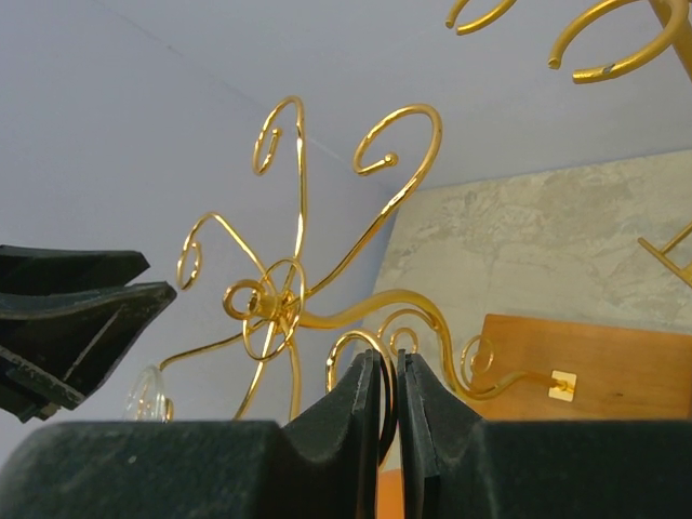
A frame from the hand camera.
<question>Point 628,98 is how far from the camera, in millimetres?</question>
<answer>397 mm, roughly.</answer>
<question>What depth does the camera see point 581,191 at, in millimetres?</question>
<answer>Roughly 500 mm.</answer>
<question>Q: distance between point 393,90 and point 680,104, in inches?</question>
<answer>Around 11.2 in.</answer>
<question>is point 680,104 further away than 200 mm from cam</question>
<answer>yes</answer>
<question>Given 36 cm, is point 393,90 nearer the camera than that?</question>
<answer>no</answer>
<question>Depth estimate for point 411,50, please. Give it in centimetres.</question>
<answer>Somewhere near 45.5 cm.</answer>
